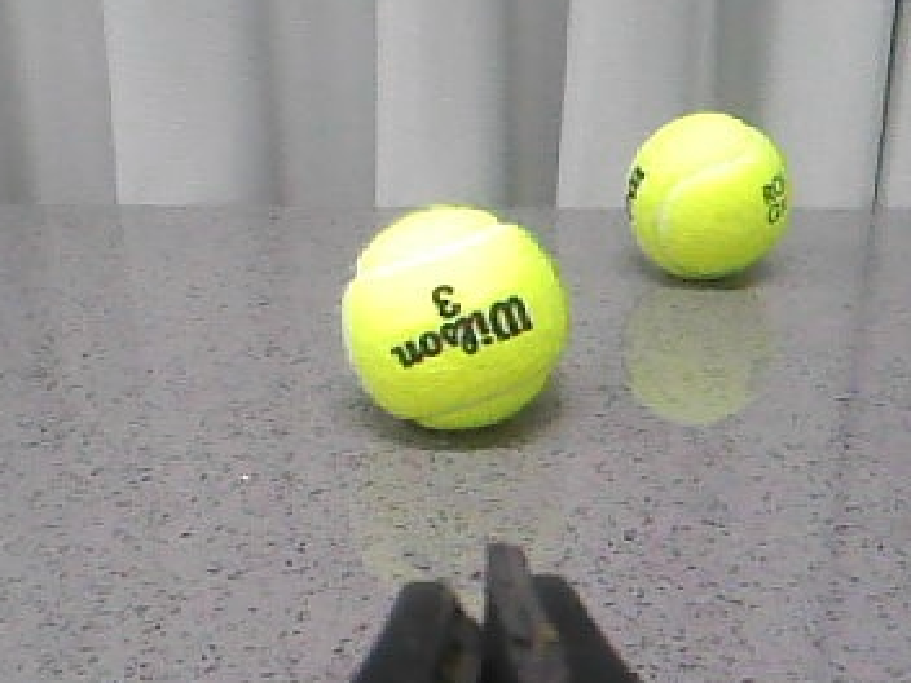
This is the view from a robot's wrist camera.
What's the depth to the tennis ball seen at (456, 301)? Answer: The depth is 37.5 cm.
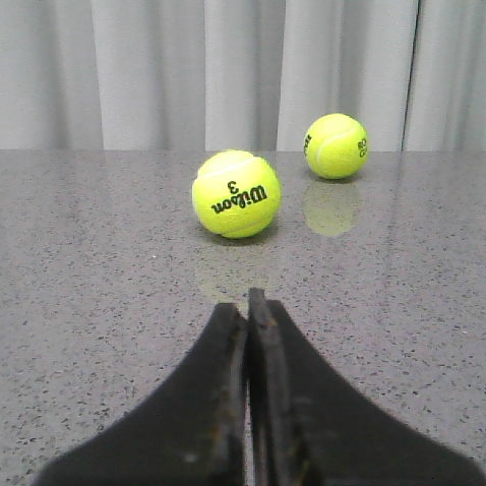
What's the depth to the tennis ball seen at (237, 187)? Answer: The depth is 37.4 cm.
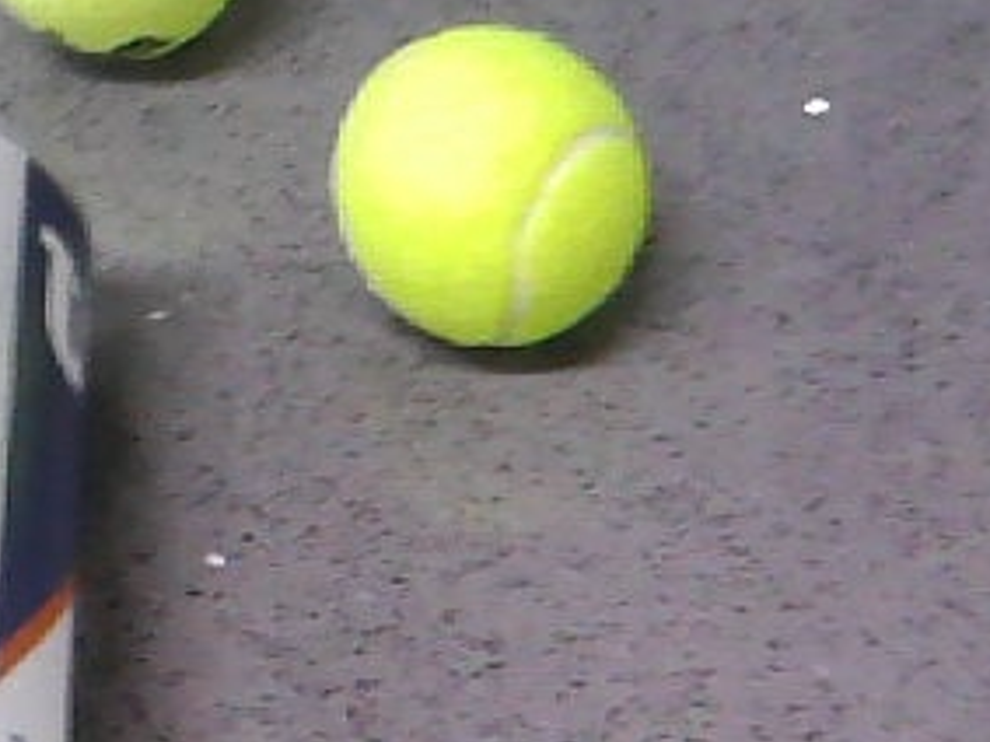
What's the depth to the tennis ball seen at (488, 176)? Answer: The depth is 34.6 cm.
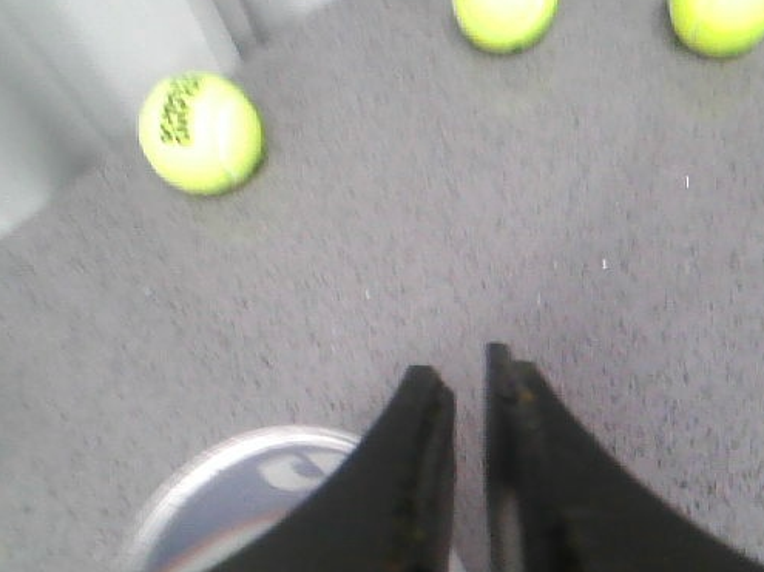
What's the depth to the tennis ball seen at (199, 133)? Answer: The depth is 44.0 cm.
